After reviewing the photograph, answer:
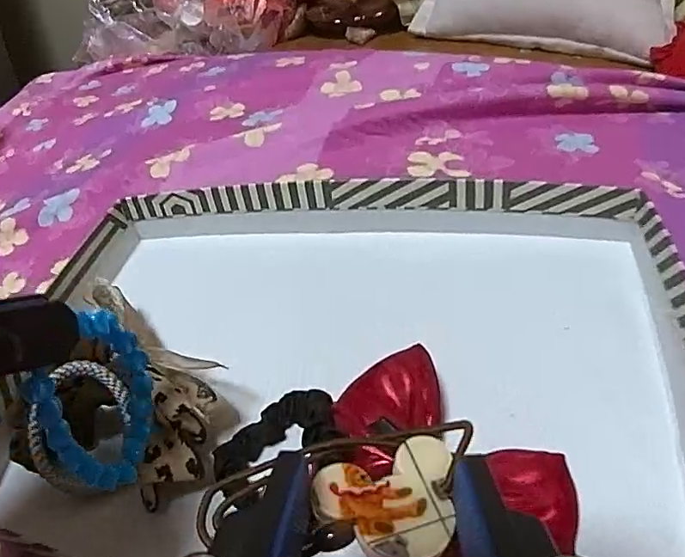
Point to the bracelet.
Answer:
(103, 407)

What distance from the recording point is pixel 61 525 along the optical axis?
7.50 inches

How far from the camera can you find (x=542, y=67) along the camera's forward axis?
1.600 ft

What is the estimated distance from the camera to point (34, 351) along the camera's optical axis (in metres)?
0.13

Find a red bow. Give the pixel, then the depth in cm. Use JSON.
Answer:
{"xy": [400, 386], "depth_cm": 20.0}

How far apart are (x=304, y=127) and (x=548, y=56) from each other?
1.471ft

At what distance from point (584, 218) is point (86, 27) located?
0.90 m

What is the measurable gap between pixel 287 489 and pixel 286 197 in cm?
22.7

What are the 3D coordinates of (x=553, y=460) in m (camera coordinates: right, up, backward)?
(0.077, -0.066, -0.174)

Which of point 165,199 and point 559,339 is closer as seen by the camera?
point 559,339

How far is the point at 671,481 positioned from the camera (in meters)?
0.17

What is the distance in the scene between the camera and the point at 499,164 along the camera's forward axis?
1.191 ft

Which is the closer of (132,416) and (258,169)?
(132,416)

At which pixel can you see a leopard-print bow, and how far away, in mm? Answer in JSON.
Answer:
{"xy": [180, 433], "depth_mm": 199}

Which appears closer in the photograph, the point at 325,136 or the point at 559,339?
the point at 559,339

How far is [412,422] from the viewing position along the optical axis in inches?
7.45

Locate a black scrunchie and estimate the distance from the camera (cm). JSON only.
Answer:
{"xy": [271, 425], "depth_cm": 20.8}

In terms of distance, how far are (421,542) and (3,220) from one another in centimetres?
43.0

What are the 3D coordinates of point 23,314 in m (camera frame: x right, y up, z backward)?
(-0.089, -0.008, -0.128)

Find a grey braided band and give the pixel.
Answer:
[56, 472]

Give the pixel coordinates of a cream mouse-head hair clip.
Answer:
(391, 502)

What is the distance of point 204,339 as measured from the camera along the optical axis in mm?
264

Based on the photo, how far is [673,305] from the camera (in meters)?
0.21
